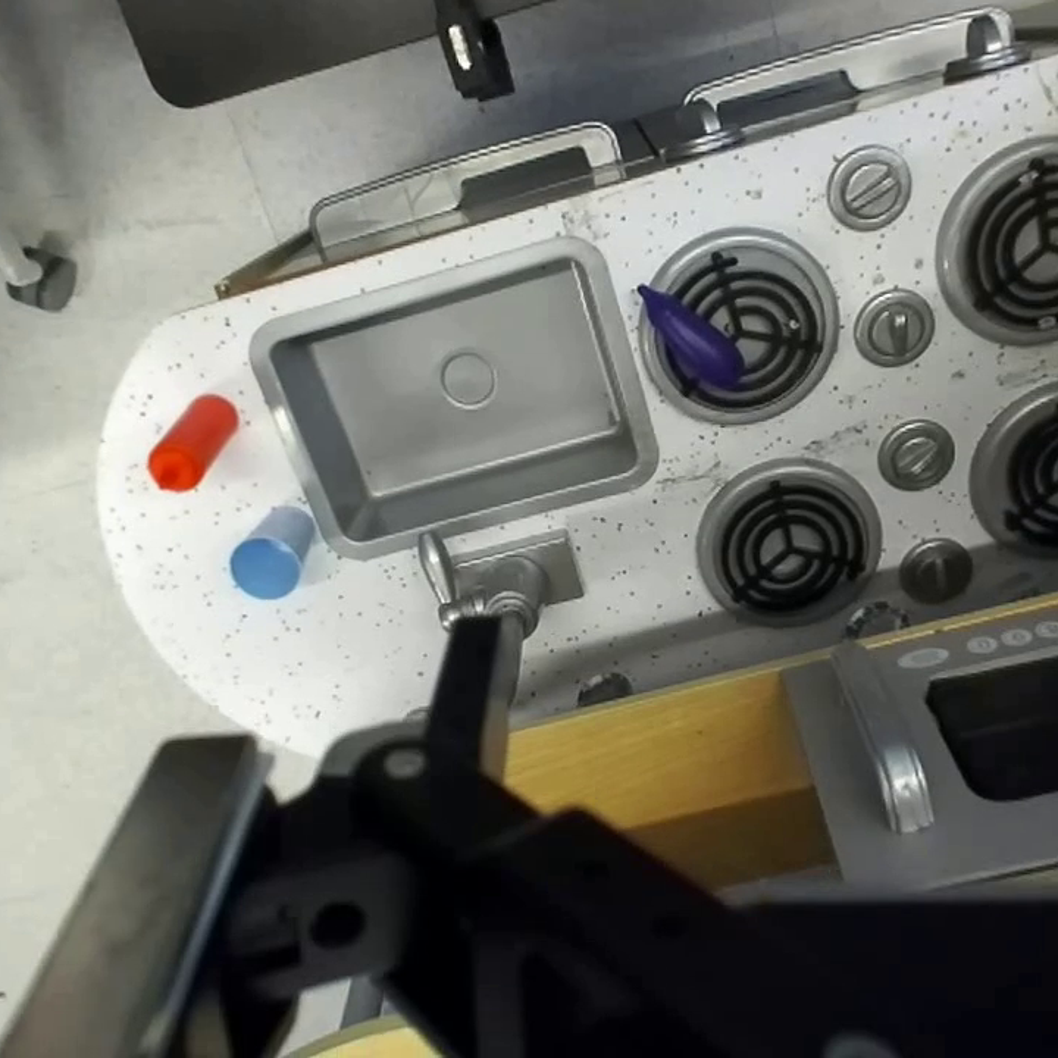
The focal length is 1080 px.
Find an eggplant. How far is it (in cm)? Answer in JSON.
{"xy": [694, 343], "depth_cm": 71.4}
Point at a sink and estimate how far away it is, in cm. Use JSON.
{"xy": [560, 412], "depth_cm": 80.4}
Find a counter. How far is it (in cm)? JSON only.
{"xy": [294, 648], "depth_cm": 80.8}
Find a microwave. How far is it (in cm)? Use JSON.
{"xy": [999, 736], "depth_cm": 52.1}
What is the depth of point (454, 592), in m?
0.75
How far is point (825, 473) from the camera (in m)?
0.77
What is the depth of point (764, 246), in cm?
71.0
